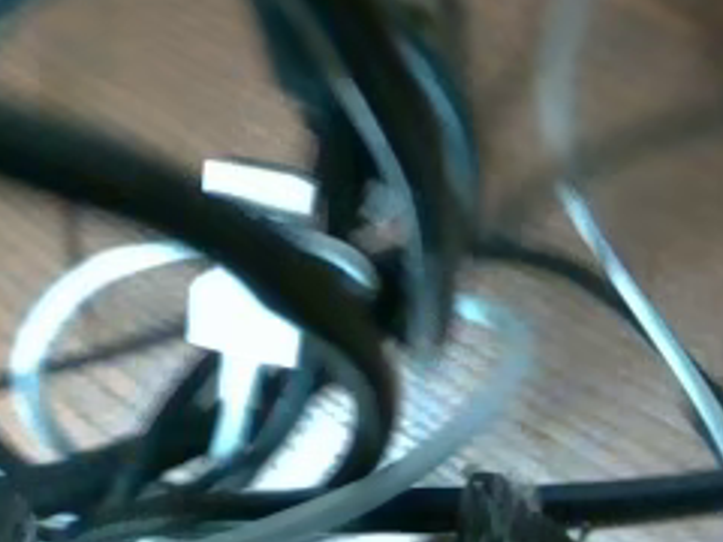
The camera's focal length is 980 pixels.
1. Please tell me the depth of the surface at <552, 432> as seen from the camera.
235 mm.
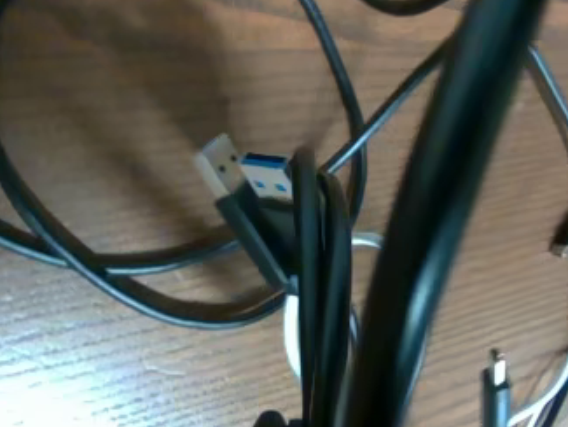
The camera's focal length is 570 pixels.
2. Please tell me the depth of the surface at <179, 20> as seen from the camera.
187 mm.
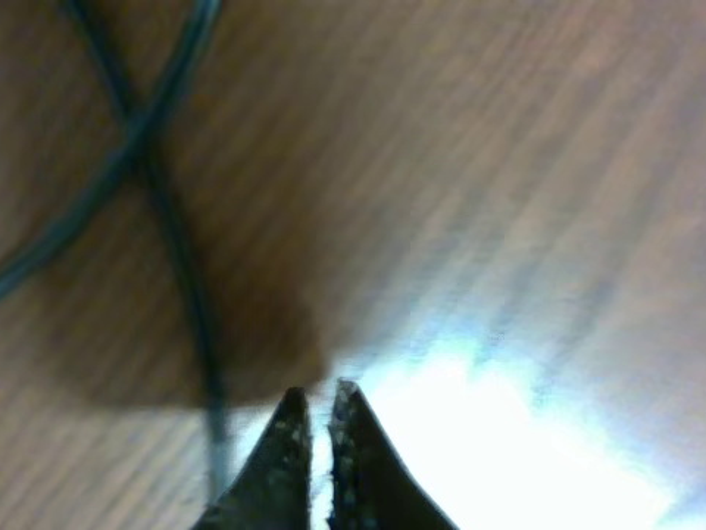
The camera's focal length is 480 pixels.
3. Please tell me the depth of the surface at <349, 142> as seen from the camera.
99 mm.
